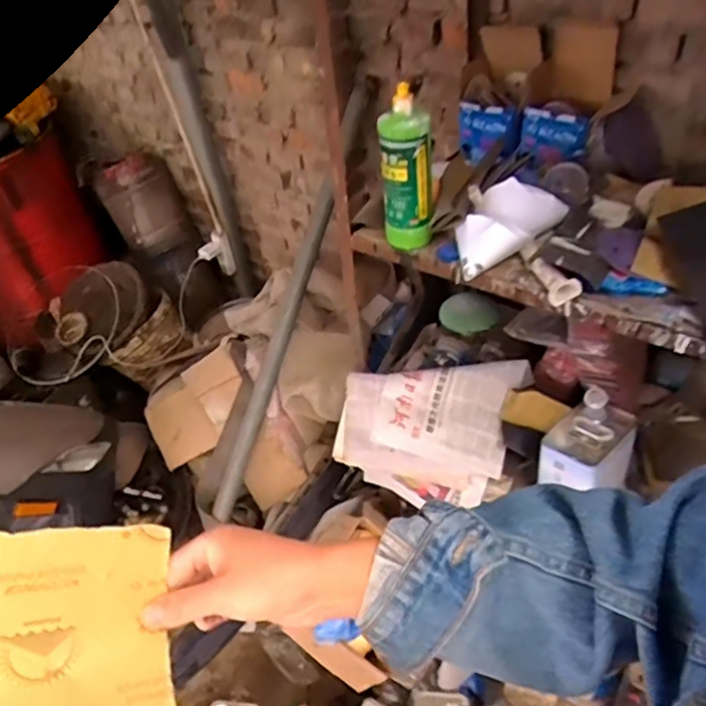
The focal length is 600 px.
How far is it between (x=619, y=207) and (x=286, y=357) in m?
0.83

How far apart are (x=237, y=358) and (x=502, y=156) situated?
0.76 m

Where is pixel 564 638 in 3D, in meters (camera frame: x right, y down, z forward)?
(0.137, 0.185, 0.387)

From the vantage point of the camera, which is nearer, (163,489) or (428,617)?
(428,617)

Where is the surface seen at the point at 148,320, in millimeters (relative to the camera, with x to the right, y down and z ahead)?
(-677, -108, 1975)

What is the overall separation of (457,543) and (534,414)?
0.89 meters

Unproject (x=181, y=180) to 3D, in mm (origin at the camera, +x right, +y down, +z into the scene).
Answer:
(-641, -645, 2220)

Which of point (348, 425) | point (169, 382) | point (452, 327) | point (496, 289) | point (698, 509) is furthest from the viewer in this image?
point (169, 382)

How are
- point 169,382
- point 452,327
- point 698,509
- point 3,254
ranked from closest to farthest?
point 698,509, point 452,327, point 169,382, point 3,254

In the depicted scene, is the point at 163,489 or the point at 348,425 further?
the point at 163,489

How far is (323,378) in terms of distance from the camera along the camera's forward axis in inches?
59.22

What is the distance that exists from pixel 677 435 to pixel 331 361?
0.79m

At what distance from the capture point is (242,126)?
1.73 m

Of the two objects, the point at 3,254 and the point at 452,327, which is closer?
the point at 452,327

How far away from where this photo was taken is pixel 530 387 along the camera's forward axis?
1.24m

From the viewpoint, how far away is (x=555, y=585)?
381mm

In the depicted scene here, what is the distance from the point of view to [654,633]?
1.112 feet

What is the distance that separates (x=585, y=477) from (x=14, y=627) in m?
0.94

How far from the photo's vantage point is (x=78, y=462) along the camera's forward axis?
1.31m

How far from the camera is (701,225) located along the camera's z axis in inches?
34.31

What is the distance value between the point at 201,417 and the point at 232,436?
104 mm

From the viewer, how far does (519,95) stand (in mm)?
1209

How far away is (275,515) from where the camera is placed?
1.49m
